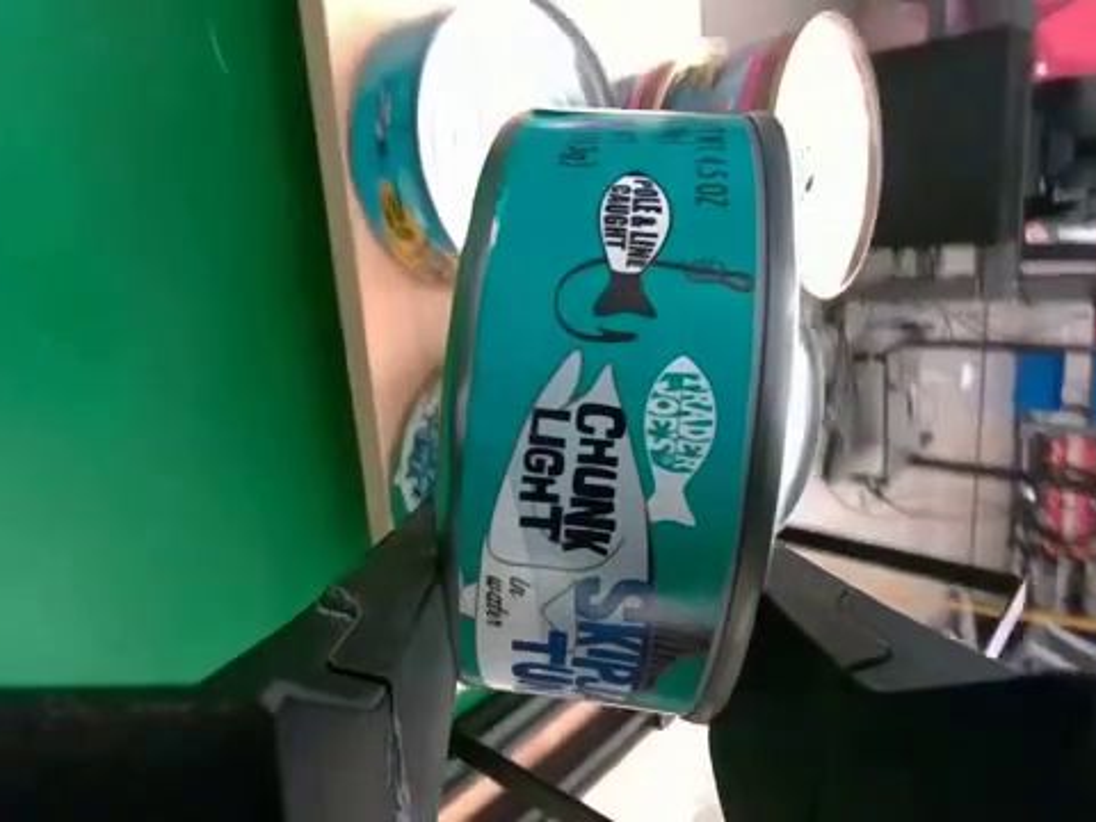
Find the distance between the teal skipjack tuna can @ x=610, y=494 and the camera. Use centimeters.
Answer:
7.4
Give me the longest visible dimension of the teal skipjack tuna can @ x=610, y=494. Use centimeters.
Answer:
6.6
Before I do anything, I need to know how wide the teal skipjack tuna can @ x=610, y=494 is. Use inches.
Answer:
1.3
